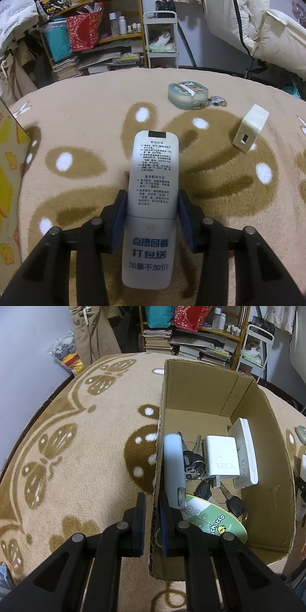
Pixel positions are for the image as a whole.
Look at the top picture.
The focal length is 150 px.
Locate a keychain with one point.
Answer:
[188, 94]

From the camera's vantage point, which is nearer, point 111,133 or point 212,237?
point 212,237

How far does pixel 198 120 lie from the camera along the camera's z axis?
18.6 cm

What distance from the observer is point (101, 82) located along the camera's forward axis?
278 millimetres

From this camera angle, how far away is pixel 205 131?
174 millimetres

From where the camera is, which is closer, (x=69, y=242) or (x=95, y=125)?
(x=69, y=242)

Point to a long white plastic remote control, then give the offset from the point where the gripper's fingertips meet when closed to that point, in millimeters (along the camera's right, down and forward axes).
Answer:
(152,188), offset (0, -13, -22)

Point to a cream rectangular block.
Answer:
[250,129]

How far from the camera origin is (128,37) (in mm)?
671

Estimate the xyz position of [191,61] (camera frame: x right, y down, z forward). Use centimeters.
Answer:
(32.6, -78.0, 103.0)

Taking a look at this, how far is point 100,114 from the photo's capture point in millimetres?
205

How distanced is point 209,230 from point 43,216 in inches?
6.55

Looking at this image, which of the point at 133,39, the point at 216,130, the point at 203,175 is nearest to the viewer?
the point at 203,175

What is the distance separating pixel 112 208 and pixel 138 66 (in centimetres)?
101.7

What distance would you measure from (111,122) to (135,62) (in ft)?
2.81

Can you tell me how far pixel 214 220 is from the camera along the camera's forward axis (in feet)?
0.24

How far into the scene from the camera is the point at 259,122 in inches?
4.83

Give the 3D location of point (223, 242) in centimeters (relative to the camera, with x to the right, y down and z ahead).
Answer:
(3.5, 4.4, 5.5)

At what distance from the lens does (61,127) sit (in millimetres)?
195

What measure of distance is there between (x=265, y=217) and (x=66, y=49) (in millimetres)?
1128
